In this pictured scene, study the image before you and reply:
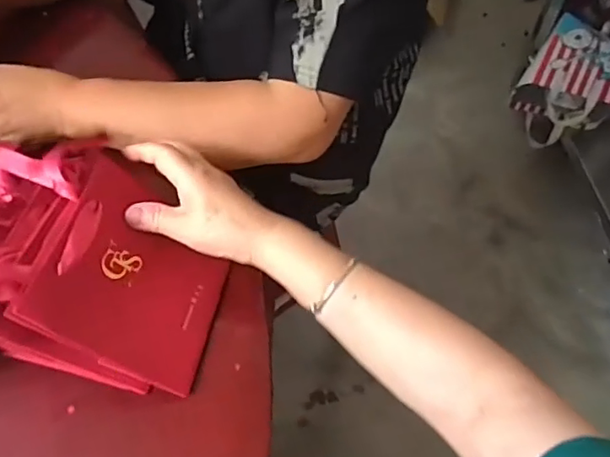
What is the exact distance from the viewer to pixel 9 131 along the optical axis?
21.24 inches

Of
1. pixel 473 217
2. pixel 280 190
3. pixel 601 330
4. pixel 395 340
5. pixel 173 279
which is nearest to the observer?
pixel 395 340

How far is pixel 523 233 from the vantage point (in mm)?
1686

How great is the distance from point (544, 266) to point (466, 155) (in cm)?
45.1

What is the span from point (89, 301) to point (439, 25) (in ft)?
7.636

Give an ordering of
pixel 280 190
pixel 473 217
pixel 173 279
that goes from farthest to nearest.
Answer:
1. pixel 473 217
2. pixel 280 190
3. pixel 173 279

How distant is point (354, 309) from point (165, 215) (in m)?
0.164

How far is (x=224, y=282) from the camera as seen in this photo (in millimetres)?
472

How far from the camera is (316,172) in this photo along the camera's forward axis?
29.91 inches

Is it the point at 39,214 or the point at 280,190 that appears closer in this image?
the point at 39,214

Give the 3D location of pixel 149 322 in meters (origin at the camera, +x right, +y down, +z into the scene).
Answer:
(-0.118, 0.071, 0.419)

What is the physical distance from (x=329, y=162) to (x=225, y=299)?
0.336 m

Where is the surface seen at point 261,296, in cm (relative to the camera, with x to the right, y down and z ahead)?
(-3.8, 5.8, 47.1)

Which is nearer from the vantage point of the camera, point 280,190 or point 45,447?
point 45,447

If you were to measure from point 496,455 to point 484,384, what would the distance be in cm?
4.4

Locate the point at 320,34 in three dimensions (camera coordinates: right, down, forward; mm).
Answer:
(14, -176, 493)

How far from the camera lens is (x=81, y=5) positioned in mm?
748

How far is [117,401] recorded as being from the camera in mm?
415

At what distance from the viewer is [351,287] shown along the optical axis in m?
0.399

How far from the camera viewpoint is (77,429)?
404mm

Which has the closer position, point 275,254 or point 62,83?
point 275,254

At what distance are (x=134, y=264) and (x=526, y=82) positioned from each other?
1.555 metres

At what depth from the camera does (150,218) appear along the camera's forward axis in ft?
1.405
